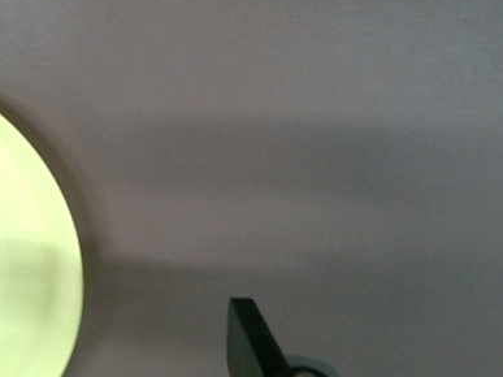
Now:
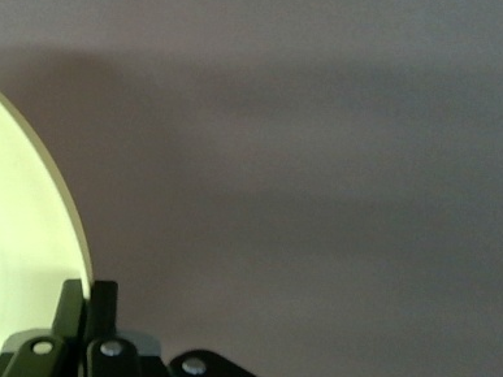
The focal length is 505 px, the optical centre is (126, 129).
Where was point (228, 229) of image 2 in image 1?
[233, 280]
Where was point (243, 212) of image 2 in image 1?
[254, 256]
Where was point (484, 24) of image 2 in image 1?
out of view
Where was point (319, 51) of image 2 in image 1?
[354, 38]
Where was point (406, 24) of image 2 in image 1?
[464, 6]
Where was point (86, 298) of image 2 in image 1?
on the gripper
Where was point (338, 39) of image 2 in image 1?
[379, 24]
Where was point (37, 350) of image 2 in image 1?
on the gripper
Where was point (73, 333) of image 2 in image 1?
on the gripper
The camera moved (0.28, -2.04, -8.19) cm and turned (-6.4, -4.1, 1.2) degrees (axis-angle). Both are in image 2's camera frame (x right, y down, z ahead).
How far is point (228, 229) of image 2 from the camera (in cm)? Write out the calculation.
In image 1: (233, 280)
Lens distortion: small
Without the rotation = (233, 280) rotated by (6.4, 4.1, -1.2) degrees = (271, 220)
Disparity in x = 271 − 228 = 43 px
Pixels from centre = 271 − 126 = 145 px
Depth = (focal length × move right − pixels from centre × move ahead) ÷ disparity = (505 × 0.28 − 145 × (-8.19)) ÷ 43 = (141.4 − (-1187.55)) ÷ 43 = 1328.95 ÷ 43 = 30.9 cm
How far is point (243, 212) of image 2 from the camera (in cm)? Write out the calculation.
In image 1: (254, 256)
Lens distortion: small
Without the rotation = (254, 256) rotated by (6.4, 4.1, -1.2) degrees = (292, 196)
Disparity in x = 292 − 243 = 49 px
Pixels from centre = 292 − 126 = 166 px
Depth = (focal length × move right − pixels from centre × move ahead) ÷ disparity = (505 × 0.28 − 166 × (-8.19)) ÷ 49 = (141.4 − (-1359.54)) ÷ 49 = 1500.94 ÷ 49 = 30.6 cm
